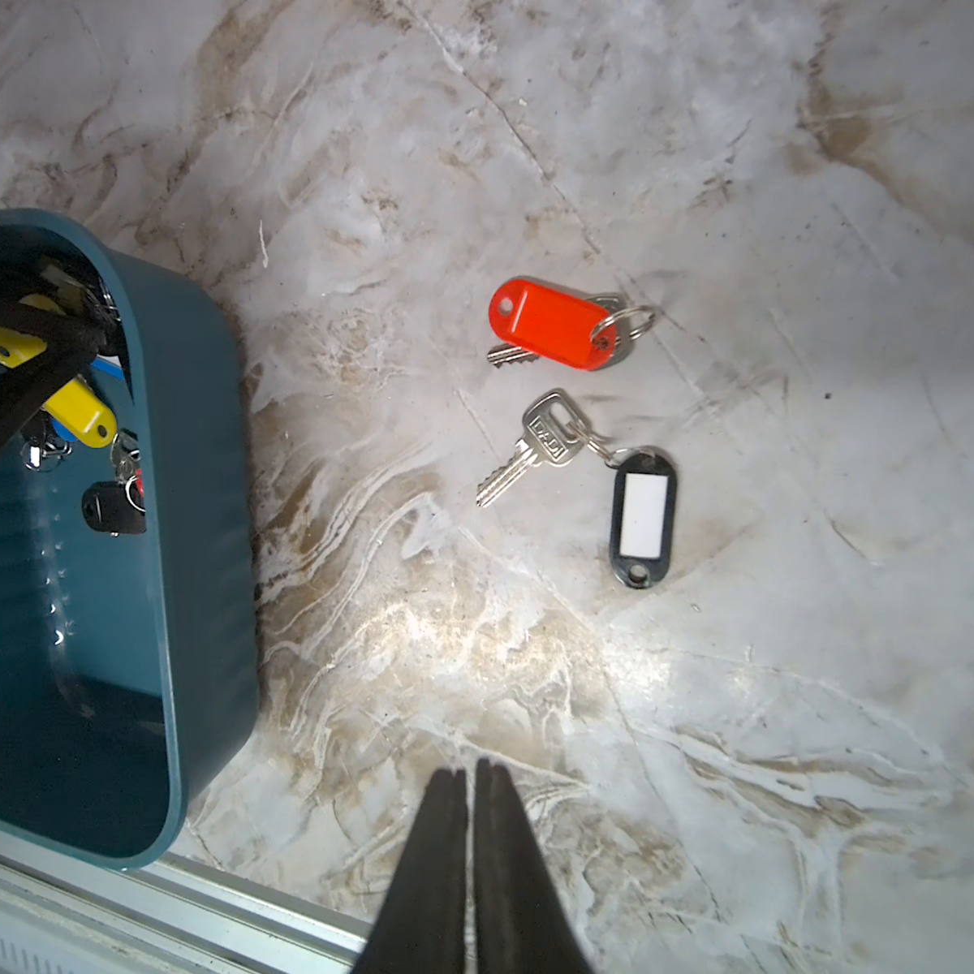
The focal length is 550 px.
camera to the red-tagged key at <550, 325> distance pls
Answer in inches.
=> 7.9
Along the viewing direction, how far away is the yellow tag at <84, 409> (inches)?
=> 10.5
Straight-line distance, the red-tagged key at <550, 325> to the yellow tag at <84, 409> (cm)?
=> 22.8
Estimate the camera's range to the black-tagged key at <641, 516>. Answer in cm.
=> 20.2
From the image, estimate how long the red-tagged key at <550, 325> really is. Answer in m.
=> 0.048
